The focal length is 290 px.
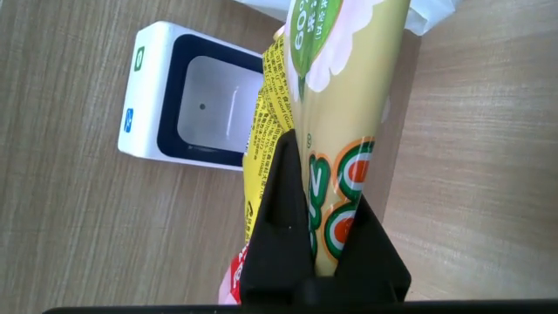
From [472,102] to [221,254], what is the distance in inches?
12.88

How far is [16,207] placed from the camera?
199mm

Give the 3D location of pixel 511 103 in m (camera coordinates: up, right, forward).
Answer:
(0.055, 0.245, 0.297)

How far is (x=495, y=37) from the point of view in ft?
1.047

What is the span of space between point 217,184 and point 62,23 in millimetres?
173

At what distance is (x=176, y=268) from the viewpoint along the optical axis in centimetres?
27.0

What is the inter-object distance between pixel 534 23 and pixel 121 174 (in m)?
0.429

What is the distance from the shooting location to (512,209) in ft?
0.922

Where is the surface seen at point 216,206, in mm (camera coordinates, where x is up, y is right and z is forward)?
(-50, -62, 285)

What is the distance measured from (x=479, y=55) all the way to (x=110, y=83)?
386 millimetres

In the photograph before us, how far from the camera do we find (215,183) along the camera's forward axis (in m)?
0.280

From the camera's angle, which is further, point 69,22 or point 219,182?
point 219,182

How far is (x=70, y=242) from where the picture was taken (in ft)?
0.724

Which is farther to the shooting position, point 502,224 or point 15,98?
point 502,224

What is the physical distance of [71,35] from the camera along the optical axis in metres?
0.201

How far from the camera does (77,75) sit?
0.207 m

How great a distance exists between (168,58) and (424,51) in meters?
0.341

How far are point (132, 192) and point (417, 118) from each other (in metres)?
0.345

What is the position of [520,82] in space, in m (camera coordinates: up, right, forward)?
(0.077, 0.252, 0.294)

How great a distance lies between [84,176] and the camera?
0.220m
